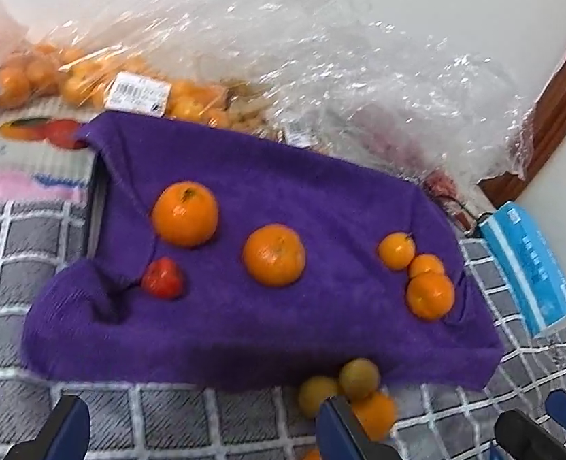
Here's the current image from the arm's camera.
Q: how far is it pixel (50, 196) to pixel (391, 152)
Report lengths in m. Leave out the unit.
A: 0.336
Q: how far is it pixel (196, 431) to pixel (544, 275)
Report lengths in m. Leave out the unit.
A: 0.412
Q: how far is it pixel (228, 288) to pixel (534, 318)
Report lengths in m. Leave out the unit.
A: 0.364
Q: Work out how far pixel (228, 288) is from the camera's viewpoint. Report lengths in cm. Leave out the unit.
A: 26.9
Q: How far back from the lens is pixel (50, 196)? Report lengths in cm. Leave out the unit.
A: 25.8
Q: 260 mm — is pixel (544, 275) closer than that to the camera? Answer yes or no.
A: No.
